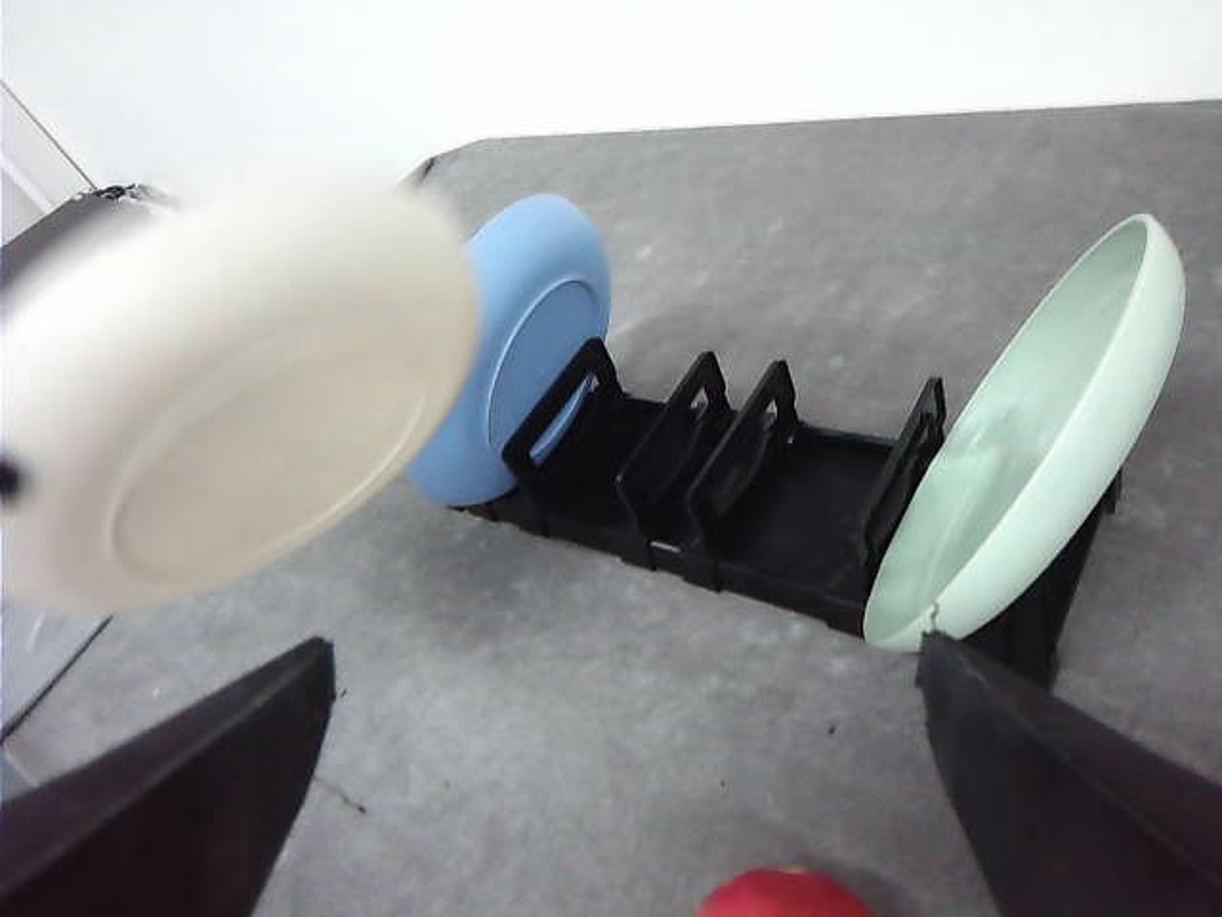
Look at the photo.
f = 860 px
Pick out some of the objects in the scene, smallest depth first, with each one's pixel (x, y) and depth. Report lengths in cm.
- blue plate: [541, 268], 47.7 cm
- black dish rack: [764, 503], 50.7 cm

